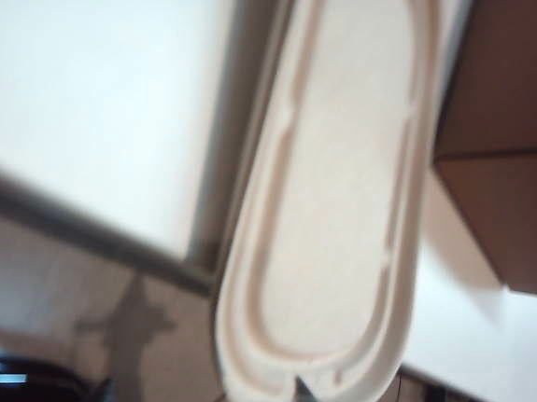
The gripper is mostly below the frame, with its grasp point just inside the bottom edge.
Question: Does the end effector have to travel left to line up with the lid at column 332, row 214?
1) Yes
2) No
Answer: 2

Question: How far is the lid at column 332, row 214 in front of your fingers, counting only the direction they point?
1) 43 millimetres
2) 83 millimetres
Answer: 2

